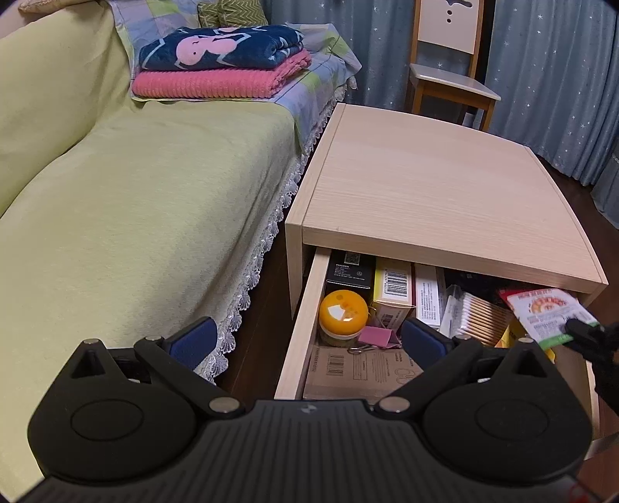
- the spot at (201,258) depth (from camera): 386 mm
- range to the spot at (249,382): 576 mm
- the spot at (340,68) camera depth: 1100 mm
- estimated depth of the spot at (203,36): 586 mm
- the spot at (241,349)/the spot at (447,144) closer to camera: the spot at (447,144)
- the spot at (294,450) depth from viewpoint: 48 mm
- Distance (the spot at (203,36), the spot at (340,68)): 714 mm
- distance between the spot at (249,382) and the spot at (447,144): 598 mm
